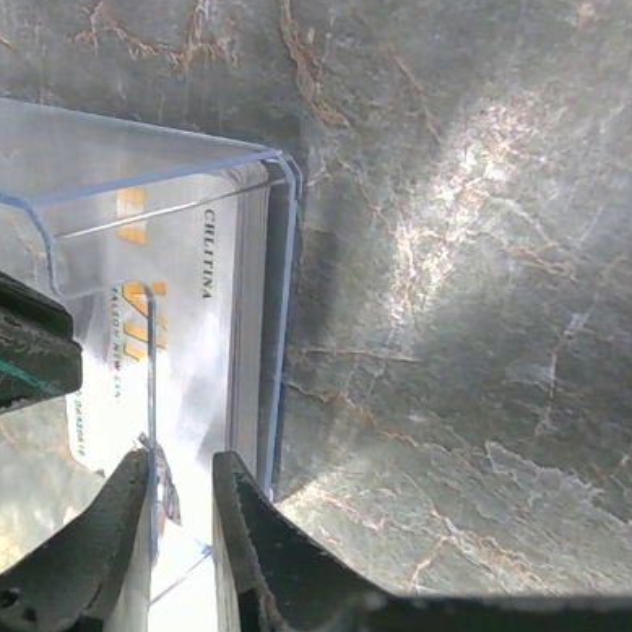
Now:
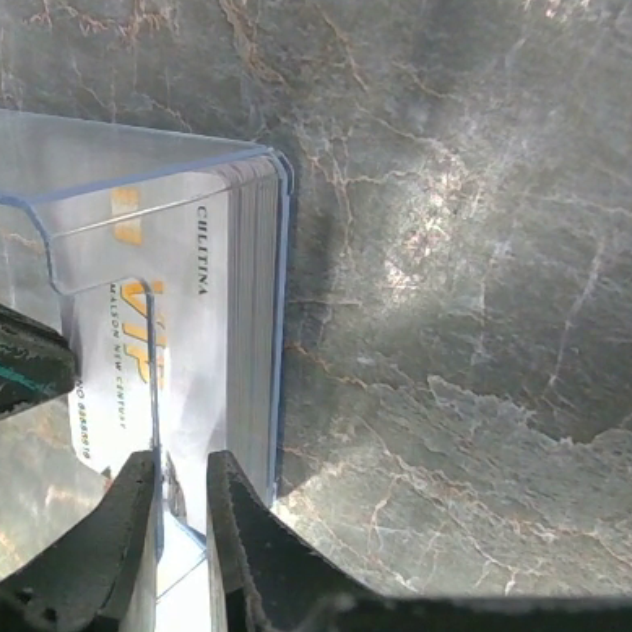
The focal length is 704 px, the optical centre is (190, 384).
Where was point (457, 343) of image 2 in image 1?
[521, 412]
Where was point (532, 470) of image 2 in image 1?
[593, 548]
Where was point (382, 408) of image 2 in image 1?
[433, 468]
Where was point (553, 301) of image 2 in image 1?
out of view
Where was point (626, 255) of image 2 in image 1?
out of view
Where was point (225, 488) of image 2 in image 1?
on the gripper
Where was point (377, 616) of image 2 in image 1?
on the gripper
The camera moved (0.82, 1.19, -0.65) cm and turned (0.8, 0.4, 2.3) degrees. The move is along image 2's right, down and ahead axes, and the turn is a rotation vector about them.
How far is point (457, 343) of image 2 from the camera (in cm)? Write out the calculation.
Same point in image 1: (521, 412)
Lens distortion: small
Corrected for the turn = (521, 412) rotated by (-0.8, -0.4, -2.3) degrees = (516, 409)
Parallax in y = 409 − 343 = 66 px
Pixels from centre = 409 − 384 = 25 px
Depth = (focal length × move down − pixels from centre × move ahead) ÷ parallax = (704 × 1.19 − 25 × (-0.65)) ÷ 66 = (837.76 − (-16.25)) ÷ 66 = 854.01 ÷ 66 = 12.9 cm
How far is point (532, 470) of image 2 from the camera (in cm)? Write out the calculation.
Same point in image 1: (593, 548)
Lens distortion: small
Corrected for the turn = (593, 548) rotated by (-0.8, -0.4, -2.3) degrees = (594, 541)
Parallax in y = 541 − 470 = 71 px
Pixels from centre = 541 − 384 = 157 px
Depth = (focal length × move down − pixels from centre × move ahead) ÷ parallax = (704 × 1.19 − 157 × (-0.65)) ÷ 71 = (837.76 − (-102.05)) ÷ 71 = 939.81 ÷ 71 = 13.2 cm
